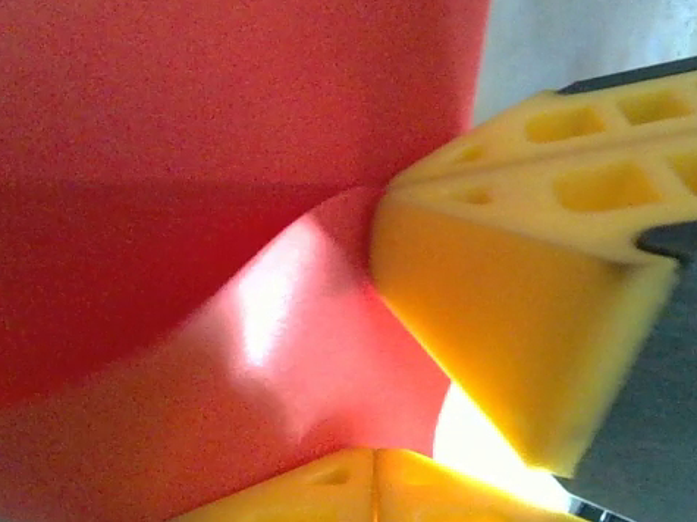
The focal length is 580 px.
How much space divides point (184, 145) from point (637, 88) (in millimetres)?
67

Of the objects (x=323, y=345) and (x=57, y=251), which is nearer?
(x=57, y=251)

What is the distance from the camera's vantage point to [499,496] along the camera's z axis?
72 mm

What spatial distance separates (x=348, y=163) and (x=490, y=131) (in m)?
0.024

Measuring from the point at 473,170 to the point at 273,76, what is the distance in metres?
0.030

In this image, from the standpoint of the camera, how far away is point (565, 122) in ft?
0.280

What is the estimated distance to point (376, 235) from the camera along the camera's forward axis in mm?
82

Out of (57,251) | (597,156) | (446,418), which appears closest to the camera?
(57,251)

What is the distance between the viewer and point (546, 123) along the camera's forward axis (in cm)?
8.6

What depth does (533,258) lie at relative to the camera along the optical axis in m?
0.060

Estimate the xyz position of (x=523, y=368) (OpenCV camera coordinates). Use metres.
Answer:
(0.020, 0.013, 0.066)

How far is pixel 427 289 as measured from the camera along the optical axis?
76 mm

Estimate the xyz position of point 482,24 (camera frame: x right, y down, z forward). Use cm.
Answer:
(2.2, -3.8, 9.2)

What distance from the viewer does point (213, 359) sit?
67 millimetres

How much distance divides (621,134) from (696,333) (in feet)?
0.100

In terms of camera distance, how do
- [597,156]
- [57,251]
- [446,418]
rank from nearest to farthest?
1. [57,251]
2. [597,156]
3. [446,418]

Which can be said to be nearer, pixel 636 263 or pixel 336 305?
pixel 636 263

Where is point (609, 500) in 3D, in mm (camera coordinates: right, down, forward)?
(33, 30, 70)

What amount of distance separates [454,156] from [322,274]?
0.085ft

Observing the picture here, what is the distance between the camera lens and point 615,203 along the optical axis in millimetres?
70

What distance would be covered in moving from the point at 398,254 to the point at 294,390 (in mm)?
24

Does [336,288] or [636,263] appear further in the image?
[336,288]

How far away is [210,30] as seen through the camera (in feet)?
0.182
